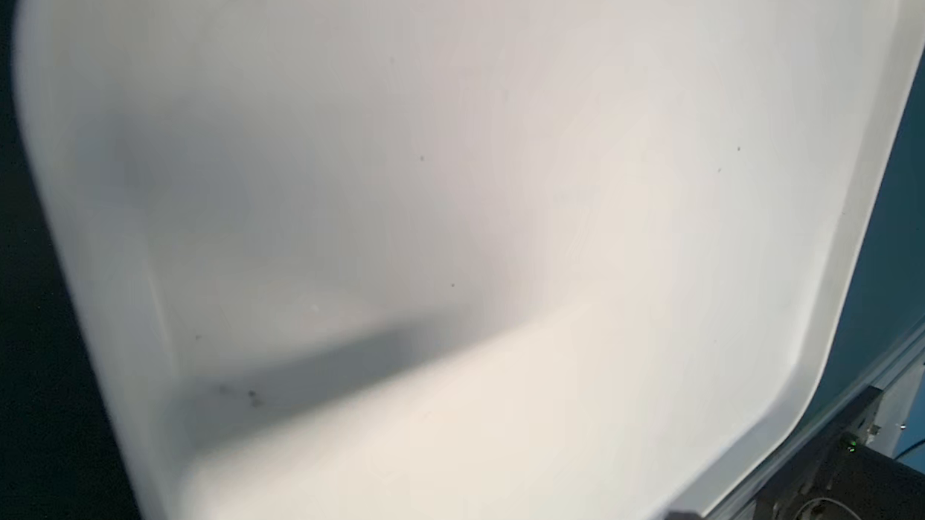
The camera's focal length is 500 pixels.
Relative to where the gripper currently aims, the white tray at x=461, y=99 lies 0.6 centimeters right and 6.4 centimeters up.
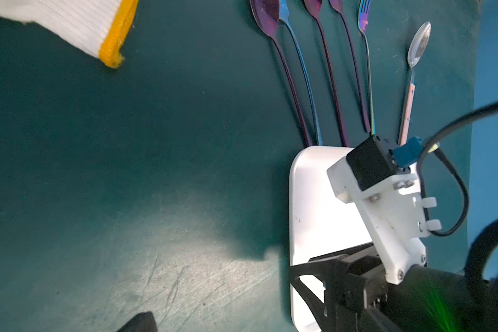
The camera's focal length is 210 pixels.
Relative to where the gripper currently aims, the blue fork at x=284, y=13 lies 2.8 centimeters right and 14.1 centimeters up.
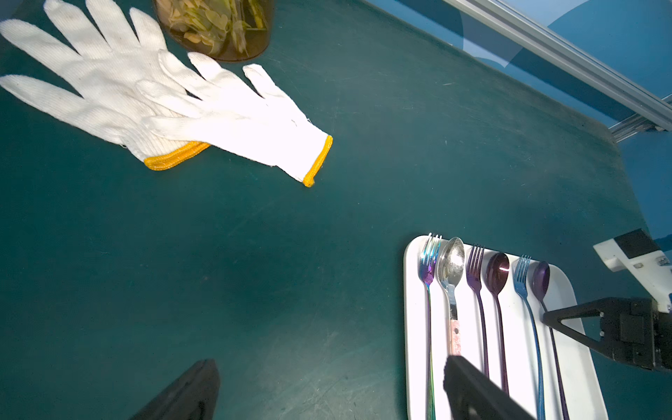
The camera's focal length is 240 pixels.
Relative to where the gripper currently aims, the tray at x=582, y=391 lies 33.6 centimeters right and 24.8 centimeters down.
